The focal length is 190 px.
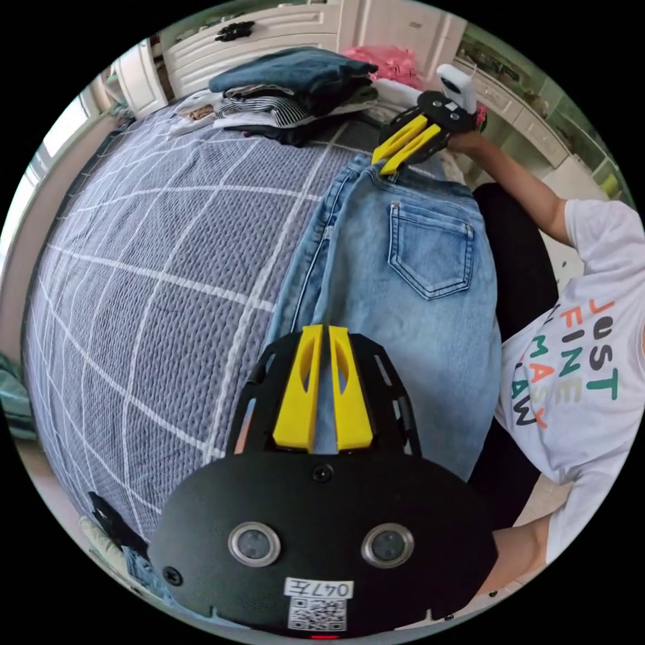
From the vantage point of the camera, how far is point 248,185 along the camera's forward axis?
0.792ft

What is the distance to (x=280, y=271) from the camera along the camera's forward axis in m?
0.214

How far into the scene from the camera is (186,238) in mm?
217

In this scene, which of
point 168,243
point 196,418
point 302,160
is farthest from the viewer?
point 302,160

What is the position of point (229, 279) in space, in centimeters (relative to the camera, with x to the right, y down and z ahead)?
(-11.7, -5.8, 20.8)

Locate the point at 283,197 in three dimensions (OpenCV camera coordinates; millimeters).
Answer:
(-63, -194, 239)

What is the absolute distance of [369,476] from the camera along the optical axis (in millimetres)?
46

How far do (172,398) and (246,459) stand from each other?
0.206 m

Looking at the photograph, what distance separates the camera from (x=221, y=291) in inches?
8.03

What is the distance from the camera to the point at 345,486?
1.71 inches

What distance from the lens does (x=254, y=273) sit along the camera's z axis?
0.212 metres

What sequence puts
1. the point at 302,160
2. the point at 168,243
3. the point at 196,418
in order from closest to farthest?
the point at 196,418 → the point at 168,243 → the point at 302,160

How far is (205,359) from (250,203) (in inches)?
8.94

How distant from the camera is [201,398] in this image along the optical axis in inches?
6.95

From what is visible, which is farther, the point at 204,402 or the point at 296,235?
the point at 296,235

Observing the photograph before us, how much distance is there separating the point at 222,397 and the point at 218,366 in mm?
34

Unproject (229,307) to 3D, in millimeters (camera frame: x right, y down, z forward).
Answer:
(-111, -24, 200)

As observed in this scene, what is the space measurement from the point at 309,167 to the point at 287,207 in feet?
0.350

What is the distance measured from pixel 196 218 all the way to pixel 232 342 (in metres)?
0.216

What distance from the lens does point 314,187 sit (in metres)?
0.245

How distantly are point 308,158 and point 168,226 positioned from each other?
10.63 inches

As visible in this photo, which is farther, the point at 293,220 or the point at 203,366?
the point at 293,220

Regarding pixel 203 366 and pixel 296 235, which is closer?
pixel 203 366
